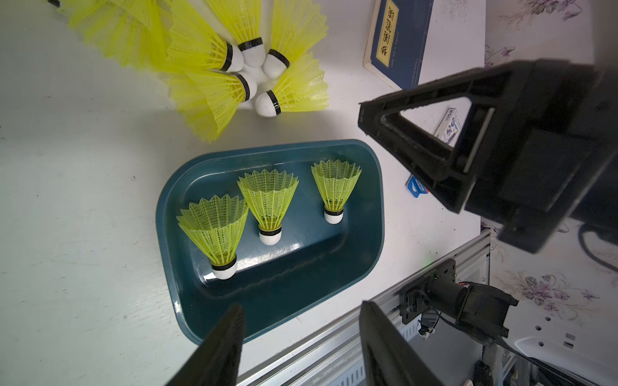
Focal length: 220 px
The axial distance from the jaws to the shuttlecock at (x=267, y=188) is 13.8 centimeters.
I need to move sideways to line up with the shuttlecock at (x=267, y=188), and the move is 3.9 centimeters left.
